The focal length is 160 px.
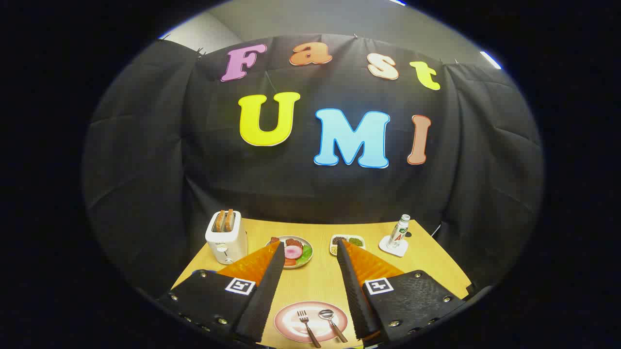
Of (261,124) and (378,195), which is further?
(378,195)

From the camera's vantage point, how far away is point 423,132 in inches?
27.99

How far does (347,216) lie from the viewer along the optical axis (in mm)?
847

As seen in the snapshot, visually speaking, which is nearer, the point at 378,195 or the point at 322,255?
the point at 322,255

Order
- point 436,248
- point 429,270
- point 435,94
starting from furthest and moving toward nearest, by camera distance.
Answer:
point 435,94 > point 436,248 > point 429,270

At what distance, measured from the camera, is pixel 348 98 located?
64.8 centimetres

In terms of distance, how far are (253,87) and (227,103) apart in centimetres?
15.8

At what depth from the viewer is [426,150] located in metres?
0.743

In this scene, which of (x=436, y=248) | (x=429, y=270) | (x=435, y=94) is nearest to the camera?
(x=429, y=270)

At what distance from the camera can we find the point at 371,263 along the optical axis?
0.311ft

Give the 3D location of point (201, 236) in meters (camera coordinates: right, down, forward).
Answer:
(-0.763, 0.428, 0.797)

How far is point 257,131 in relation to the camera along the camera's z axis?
26.31 inches

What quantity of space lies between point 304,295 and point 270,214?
1.726 feet

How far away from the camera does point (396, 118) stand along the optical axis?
685mm

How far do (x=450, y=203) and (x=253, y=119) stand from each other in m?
1.321

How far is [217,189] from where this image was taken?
746 millimetres

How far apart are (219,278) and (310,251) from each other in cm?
58.5

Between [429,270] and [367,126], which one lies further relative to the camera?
[367,126]

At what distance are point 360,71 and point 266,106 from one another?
51.5cm

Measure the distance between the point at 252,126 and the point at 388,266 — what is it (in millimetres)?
759

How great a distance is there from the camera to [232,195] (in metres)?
0.764

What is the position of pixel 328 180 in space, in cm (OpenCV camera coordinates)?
(6.4, -0.2, 77.2)

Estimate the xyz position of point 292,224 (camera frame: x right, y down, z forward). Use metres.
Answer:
(-0.121, 0.266, 0.806)
